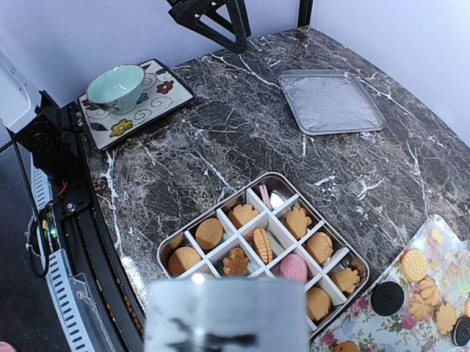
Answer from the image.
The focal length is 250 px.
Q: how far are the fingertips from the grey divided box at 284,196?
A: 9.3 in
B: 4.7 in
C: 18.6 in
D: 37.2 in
A
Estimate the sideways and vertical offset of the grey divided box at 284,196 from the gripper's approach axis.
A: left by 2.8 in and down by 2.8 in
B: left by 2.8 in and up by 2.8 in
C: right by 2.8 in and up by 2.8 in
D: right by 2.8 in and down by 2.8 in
D
